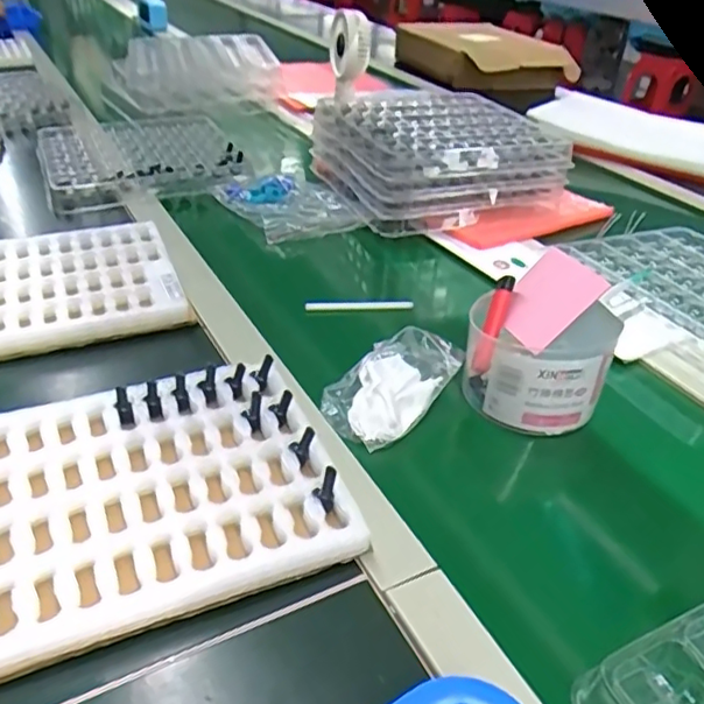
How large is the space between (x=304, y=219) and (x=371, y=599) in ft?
1.65

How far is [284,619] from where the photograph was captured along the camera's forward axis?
1.224 ft

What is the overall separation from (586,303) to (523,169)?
36.0cm

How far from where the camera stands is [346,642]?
362 millimetres

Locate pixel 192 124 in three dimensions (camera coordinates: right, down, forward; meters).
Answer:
(-0.228, -0.326, 0.954)

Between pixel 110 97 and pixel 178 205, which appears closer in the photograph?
pixel 178 205

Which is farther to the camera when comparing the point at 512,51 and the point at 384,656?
the point at 512,51

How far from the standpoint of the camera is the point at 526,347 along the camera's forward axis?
495 millimetres

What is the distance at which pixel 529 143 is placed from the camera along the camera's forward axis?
2.559ft

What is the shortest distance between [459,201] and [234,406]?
0.42 meters

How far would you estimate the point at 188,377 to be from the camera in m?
0.49

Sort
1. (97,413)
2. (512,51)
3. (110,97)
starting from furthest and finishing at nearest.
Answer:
(512,51) → (110,97) → (97,413)

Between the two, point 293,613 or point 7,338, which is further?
point 7,338

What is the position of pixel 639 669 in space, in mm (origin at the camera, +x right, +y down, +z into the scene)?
(145, 160, 336)

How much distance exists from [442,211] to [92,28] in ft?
5.83

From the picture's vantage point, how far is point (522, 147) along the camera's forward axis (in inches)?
30.48

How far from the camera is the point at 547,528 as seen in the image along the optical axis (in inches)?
23.26

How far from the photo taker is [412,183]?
0.75 m

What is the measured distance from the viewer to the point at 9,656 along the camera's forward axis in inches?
12.92

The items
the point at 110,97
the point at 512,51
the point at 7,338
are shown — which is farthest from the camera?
the point at 512,51

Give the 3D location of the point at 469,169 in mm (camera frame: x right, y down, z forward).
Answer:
(132, -206, 752)

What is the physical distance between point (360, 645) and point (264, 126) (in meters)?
0.98

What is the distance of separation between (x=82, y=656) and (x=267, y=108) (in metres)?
0.96
